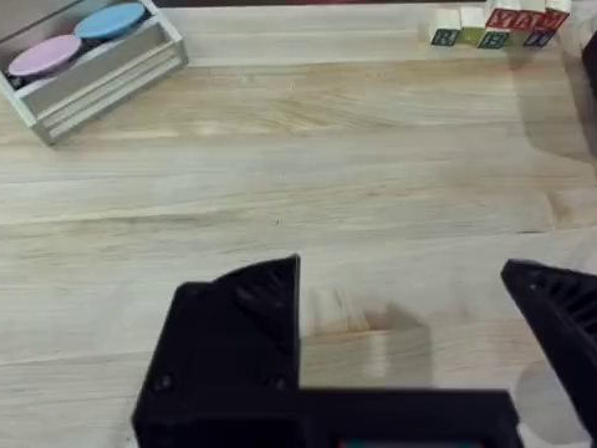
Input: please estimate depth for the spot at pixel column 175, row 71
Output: ~537 mm
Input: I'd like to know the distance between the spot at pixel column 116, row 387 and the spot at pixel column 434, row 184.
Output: ~389 mm
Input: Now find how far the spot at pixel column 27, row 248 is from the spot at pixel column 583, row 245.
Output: ~590 mm
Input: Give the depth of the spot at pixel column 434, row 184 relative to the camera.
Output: ~510 mm
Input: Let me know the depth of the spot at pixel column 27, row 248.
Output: ~461 mm
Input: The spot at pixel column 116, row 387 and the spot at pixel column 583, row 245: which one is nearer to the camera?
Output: the spot at pixel column 116, row 387
